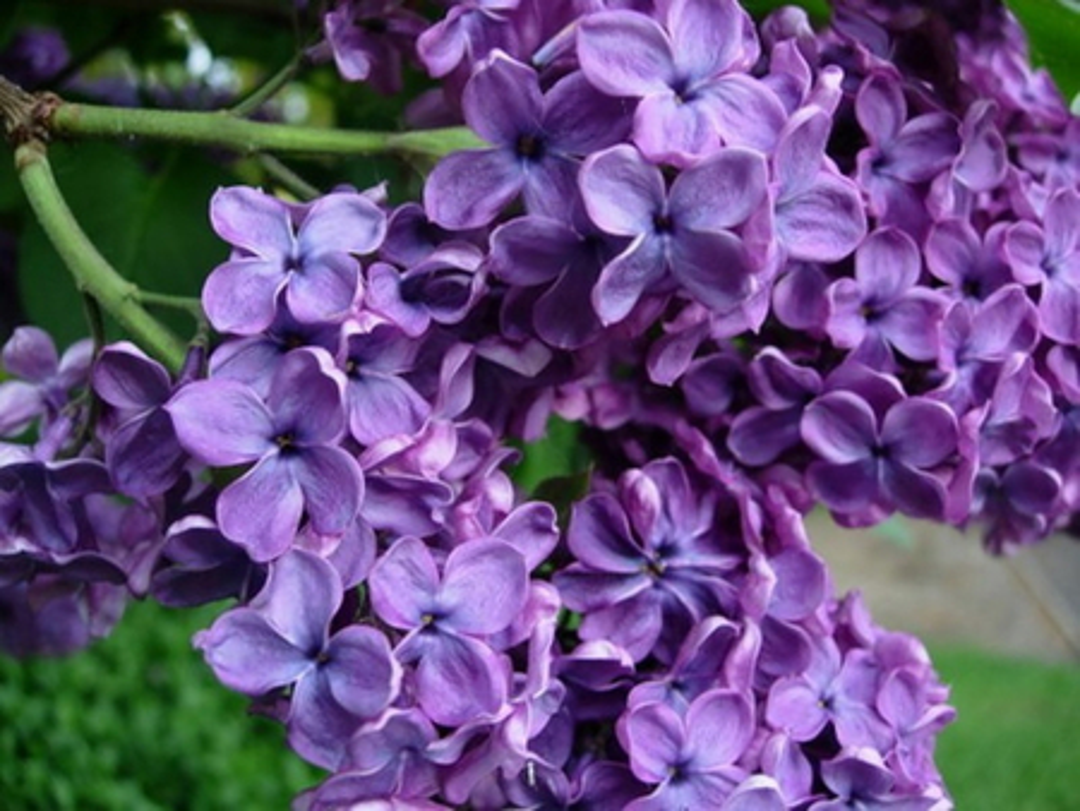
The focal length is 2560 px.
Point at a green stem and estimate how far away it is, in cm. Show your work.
Position in the image: (250, 130)
Edges: (49, 121), (481, 145)
Size in the image = sqrt((481 - 49)^2 + (145 - 121)^2) = 433 px
True size ≈ 5.4 cm
Depth = focal length * true size / size in the image = 2560 * 5.4 / 433 = 31.9 cm
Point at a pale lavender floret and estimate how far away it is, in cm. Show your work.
Position in the image: (306, 656)
Edges: (255, 598), (358, 725)
Size in the image = sqrt((358 - 255)^2 + (725 - 598)^2) = 164 px
True size ≈ 1.8 cm
Depth = focal length * true size / size in the image = 2560 * 1.8 / 164 = 28.1 cm
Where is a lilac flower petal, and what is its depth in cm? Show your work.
Position in the image: (250, 653)
Edges: (202, 632), (301, 675)
Size in the image = sqrt((301 - 202)^2 + (675 - 632)^2) = 108 px
True size ≈ 1.2 cm
Depth = focal length * true size / size in the image = 2560 * 1.2 / 108 = 28.4 cm
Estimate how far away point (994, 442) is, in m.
0.332
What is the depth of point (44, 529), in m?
0.303
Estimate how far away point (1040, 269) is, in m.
0.336
